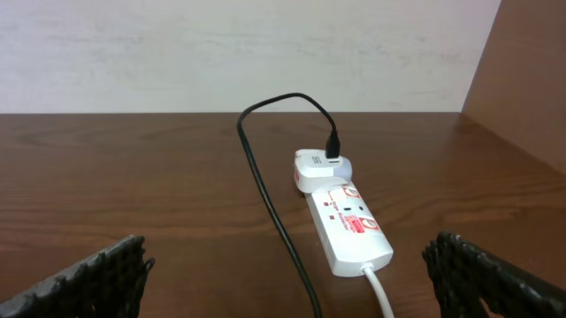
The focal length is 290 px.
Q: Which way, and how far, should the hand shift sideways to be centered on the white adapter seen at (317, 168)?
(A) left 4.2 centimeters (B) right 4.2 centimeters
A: (B)
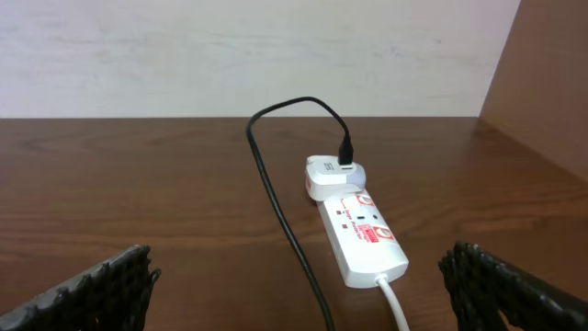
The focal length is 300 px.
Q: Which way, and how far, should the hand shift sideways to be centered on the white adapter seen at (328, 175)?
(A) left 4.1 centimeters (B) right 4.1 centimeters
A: (B)
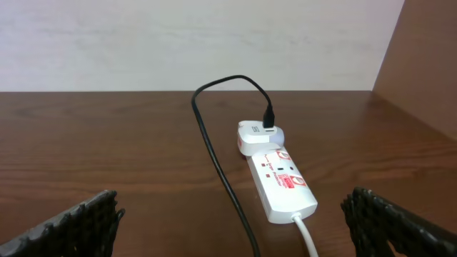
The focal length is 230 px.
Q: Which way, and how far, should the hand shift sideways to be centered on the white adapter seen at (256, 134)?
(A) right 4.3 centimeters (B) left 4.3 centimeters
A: (A)
